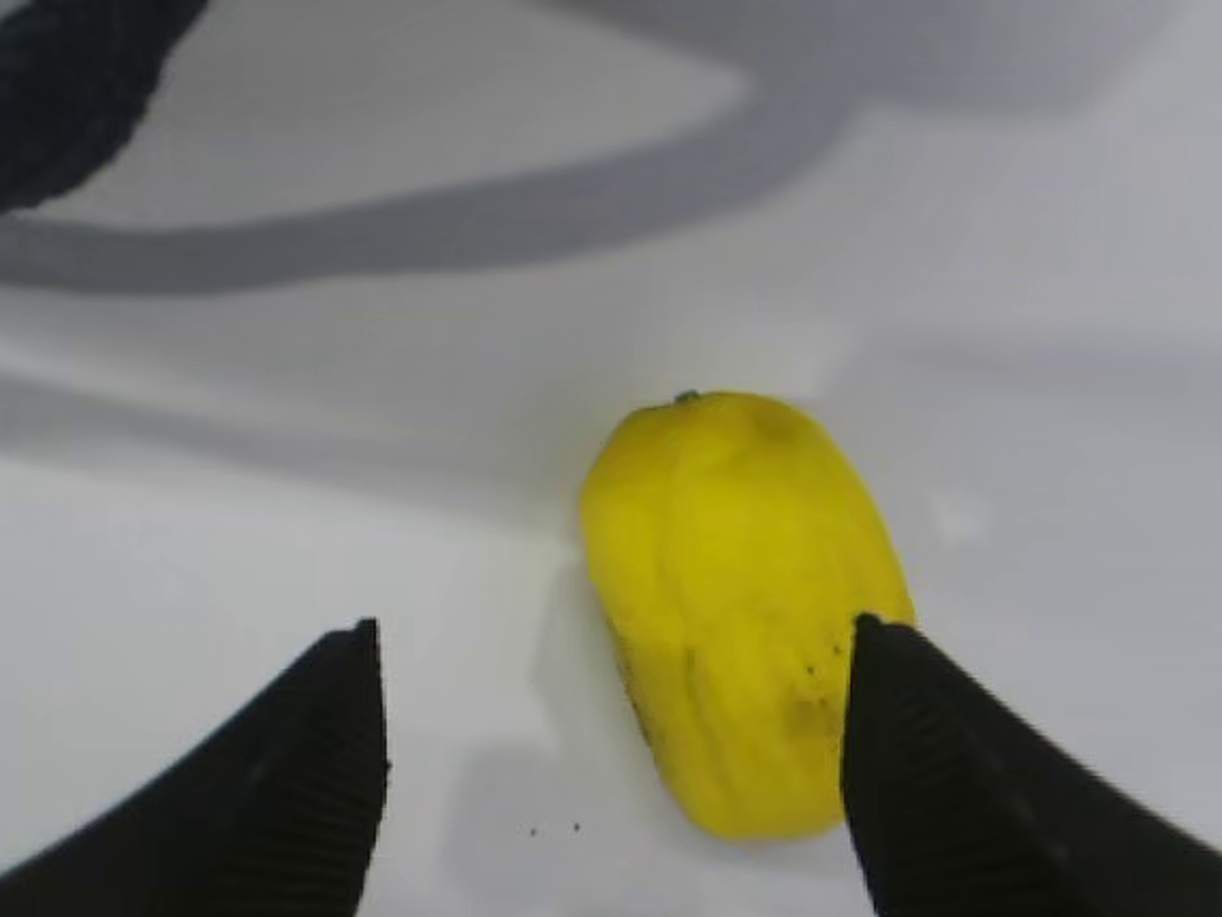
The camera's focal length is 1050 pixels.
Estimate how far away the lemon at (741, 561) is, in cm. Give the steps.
Real size ≈ 6.6 cm
Opposite edges: (688, 395), (828, 828)
Apparent size = √((828 − 688)² + (828 − 395)²) = 455 px
Depth = focal length × real size / apparent size = 1050 × 6.6 / 455 = 15.2 cm
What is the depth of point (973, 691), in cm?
10.0
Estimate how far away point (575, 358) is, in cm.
18.6
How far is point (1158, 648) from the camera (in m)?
0.222
